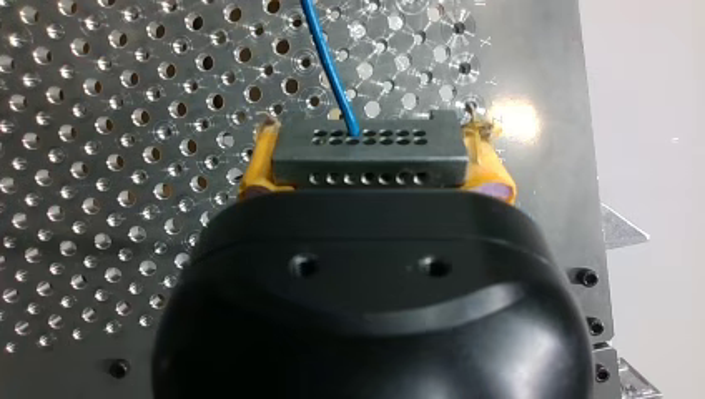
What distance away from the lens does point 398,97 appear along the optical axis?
261mm

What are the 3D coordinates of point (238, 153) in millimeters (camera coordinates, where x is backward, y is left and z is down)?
(-266, 60, -27)

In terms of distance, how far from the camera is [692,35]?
275mm

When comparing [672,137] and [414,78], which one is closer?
[414,78]

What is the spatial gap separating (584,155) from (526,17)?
0.079 meters

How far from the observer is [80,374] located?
0.953 feet

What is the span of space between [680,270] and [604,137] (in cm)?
10.0

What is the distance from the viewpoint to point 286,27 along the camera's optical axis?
25.4 centimetres

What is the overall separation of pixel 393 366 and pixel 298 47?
0.700 ft

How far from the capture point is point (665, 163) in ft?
0.950

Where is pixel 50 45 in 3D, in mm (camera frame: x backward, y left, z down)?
(-254, 153, -81)

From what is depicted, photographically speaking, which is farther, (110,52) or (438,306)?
(110,52)

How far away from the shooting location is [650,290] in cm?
30.9

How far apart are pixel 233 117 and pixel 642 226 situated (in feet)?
0.805

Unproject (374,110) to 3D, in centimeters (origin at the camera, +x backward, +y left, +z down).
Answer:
(-26.3, -1.2, -5.0)

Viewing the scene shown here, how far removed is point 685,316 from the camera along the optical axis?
0.315m

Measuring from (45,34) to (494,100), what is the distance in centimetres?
23.3

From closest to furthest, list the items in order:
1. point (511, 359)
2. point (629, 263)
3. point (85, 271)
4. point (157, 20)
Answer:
1. point (511, 359)
2. point (157, 20)
3. point (85, 271)
4. point (629, 263)

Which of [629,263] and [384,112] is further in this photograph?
[629,263]

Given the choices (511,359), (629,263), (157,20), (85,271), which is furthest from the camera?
(629,263)

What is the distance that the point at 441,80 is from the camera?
260 millimetres

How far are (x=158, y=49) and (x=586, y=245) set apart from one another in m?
0.251

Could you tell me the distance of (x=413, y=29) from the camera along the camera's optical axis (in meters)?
0.254
